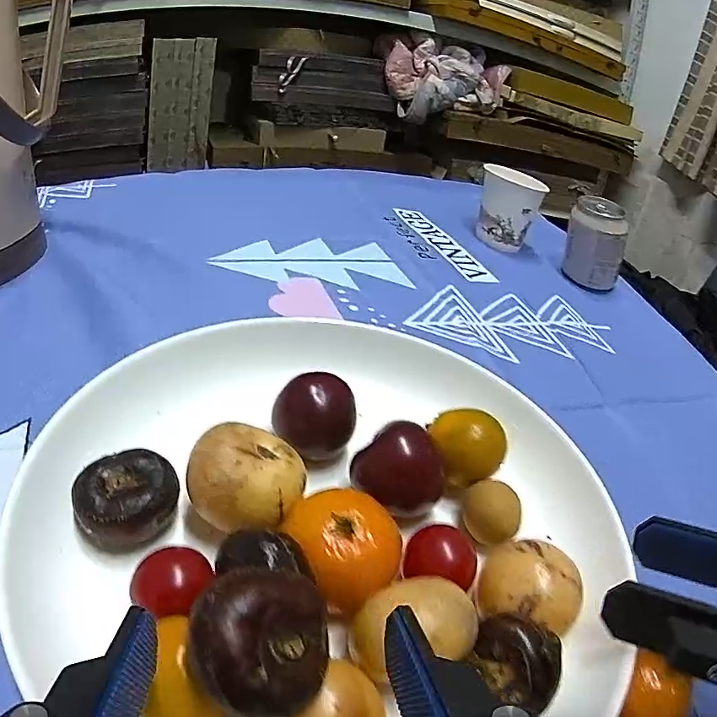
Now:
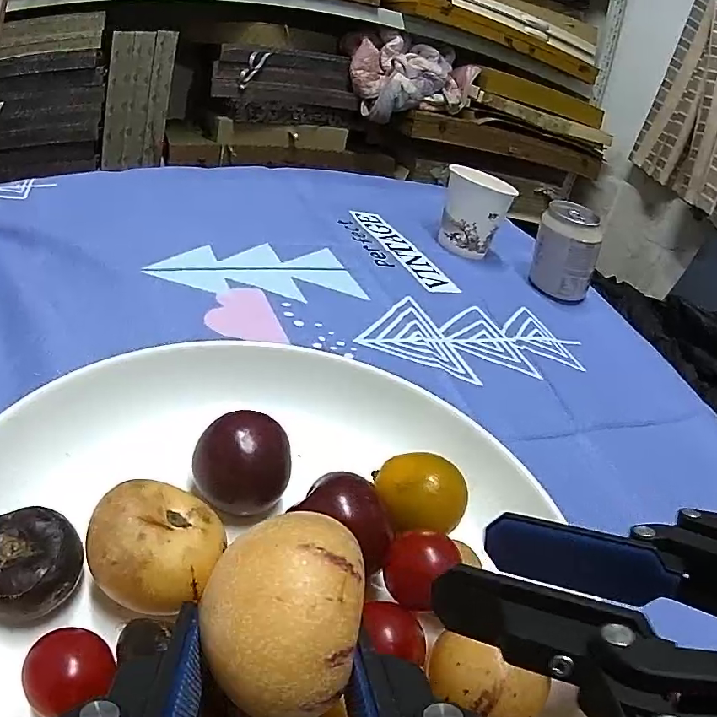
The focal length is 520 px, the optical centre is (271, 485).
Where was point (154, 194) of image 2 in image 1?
[211, 194]
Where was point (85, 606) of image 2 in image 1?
[180, 532]
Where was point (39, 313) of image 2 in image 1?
[116, 298]
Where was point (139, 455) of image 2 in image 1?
[223, 410]
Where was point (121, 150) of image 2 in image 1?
[166, 153]
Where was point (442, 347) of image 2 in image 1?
[482, 330]
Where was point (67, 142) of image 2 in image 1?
[114, 145]
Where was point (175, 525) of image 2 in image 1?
[265, 456]
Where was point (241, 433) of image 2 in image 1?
[315, 388]
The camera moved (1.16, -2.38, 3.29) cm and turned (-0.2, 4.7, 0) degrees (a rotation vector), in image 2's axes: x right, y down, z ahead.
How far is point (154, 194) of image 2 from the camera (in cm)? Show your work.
Match in image 1: (211, 194)
Lens distortion: too large to triangulate
Depth by eye ≈ 45.6 cm
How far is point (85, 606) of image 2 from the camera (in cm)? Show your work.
Match in image 1: (180, 532)
Lens distortion: too large to triangulate
Depth by eye ≈ 17.4 cm
